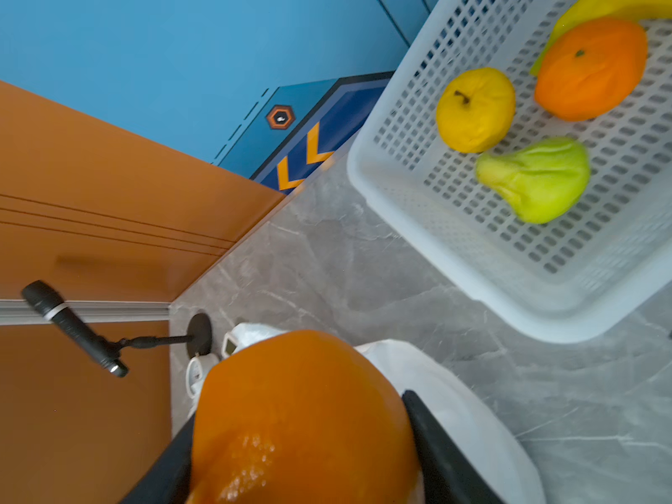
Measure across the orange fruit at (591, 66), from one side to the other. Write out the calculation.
Real span: about 7.3 cm
Edge pixels: (561, 36), (623, 99)
Span in the image = sqrt((623 - 561)^2 + (99 - 36)^2) = 88 px
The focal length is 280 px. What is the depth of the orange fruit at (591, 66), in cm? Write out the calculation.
Depth = focal length * real span / span in the image = 280 * 7.3 / 88 = 23.2 cm
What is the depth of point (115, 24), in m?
0.29
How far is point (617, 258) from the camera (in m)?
0.21
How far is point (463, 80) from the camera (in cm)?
28.8
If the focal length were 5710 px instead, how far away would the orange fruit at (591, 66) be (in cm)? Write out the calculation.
Depth = focal length * real span / span in the image = 5710 * 7.3 / 88 = 473.7 cm
